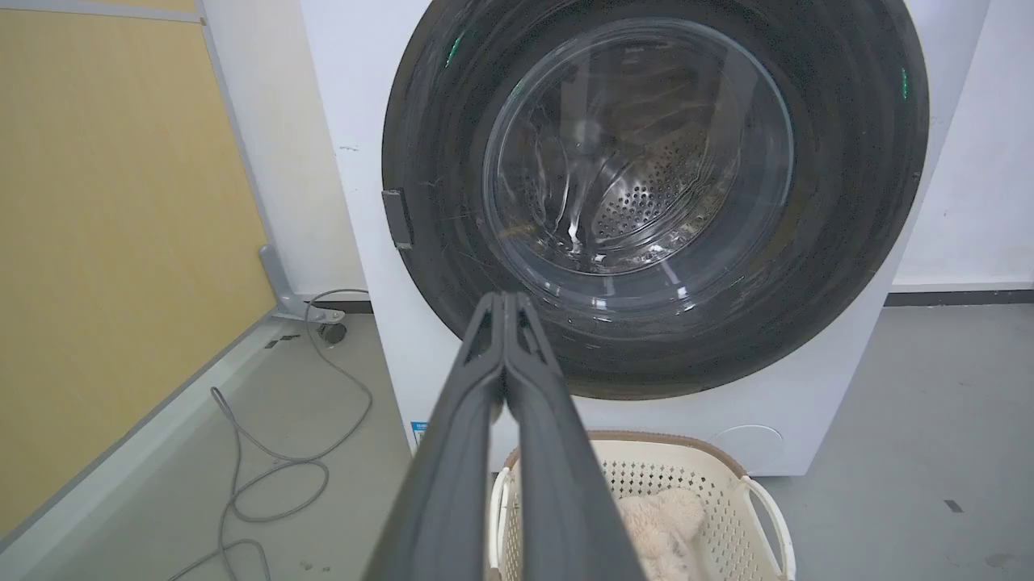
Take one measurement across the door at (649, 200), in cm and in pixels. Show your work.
Physical span: about 48.7 cm
Edges: (384, 200), (912, 200)
Span in the image = 912 - 384 = 528 px
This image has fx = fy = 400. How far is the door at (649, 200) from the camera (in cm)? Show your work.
Distance = focal length * physical span / span in the image = 400 * 48.7 / 528 = 36.9 cm
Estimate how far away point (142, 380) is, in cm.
71.6
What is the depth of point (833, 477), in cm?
60.3
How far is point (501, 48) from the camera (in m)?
0.337
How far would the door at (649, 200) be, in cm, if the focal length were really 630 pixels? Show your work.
Distance = focal length * physical span / span in the image = 630 * 48.7 / 528 = 58.1 cm
